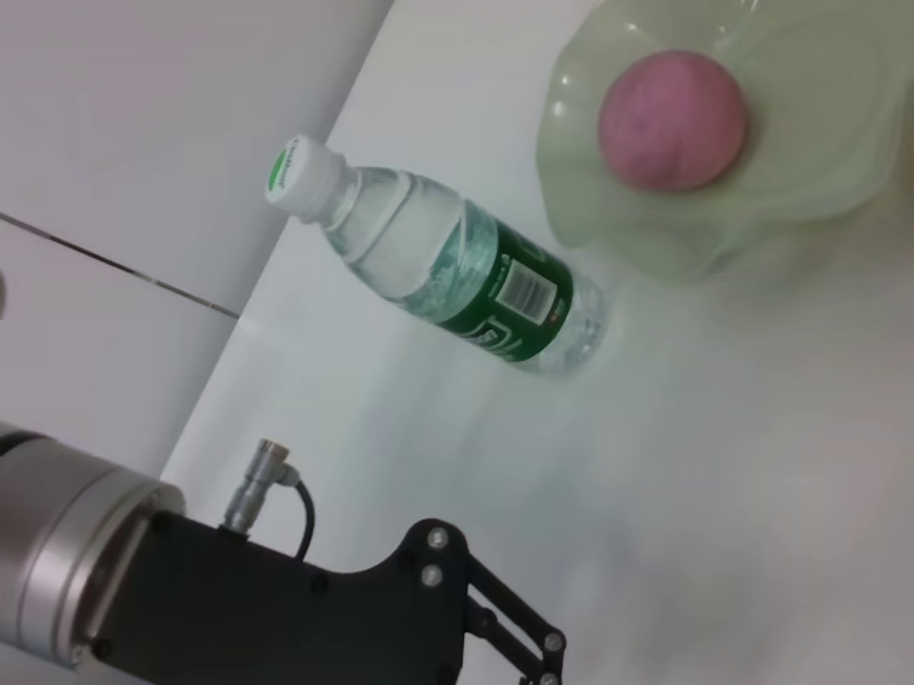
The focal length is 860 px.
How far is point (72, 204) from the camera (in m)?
0.717
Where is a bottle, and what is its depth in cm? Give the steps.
Position in the image: (436, 273)
Edge pixels: (274, 163), (597, 345)
Size in pixels = √((597 − 274)² + (345 − 163)²) = 371 px
Physical size ≈ 18.0 cm
Distance = focal length × physical size ÷ size in pixels = 860 × 18.0 ÷ 371 = 41.7 cm
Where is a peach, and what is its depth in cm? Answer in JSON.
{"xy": [670, 119], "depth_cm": 38.5}
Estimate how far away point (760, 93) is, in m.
0.417
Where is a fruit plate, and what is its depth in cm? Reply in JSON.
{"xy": [800, 186], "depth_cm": 38.1}
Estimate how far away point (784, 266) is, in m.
0.373
